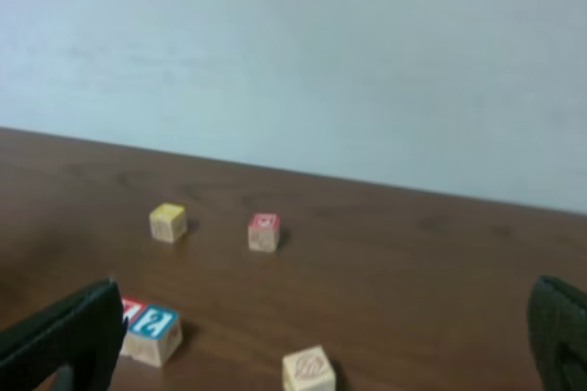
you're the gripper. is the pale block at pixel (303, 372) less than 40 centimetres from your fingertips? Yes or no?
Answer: Yes
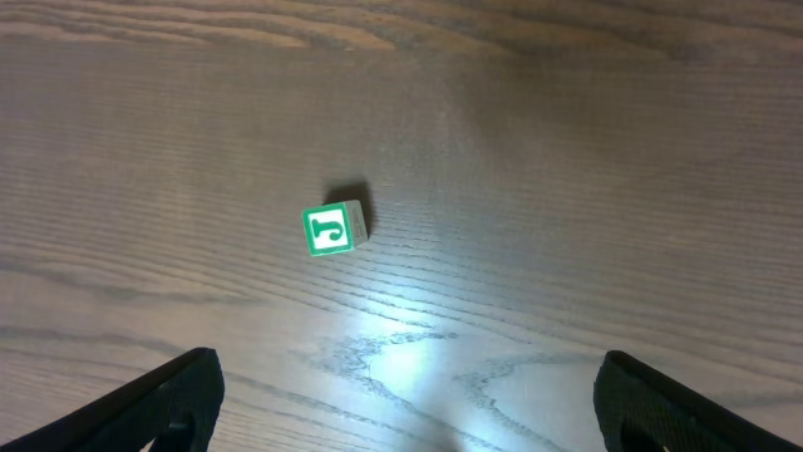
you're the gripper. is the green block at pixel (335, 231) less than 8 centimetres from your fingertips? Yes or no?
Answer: No
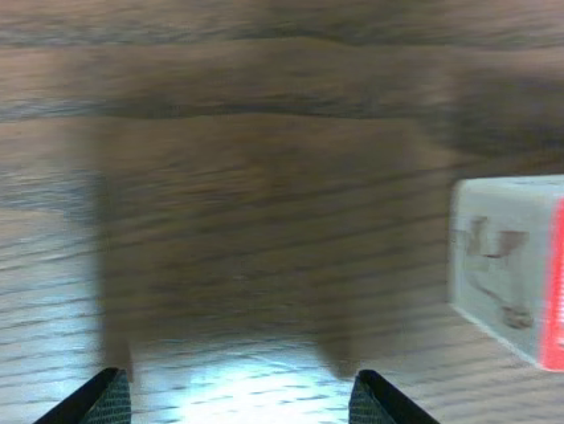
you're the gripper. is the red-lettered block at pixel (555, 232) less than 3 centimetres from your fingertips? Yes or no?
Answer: No
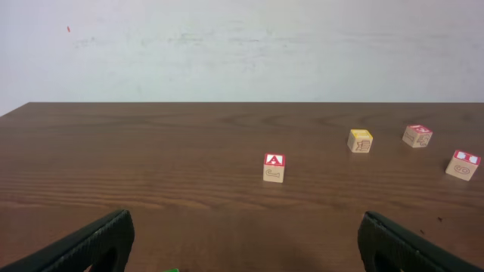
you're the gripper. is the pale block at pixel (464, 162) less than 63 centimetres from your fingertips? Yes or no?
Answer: Yes
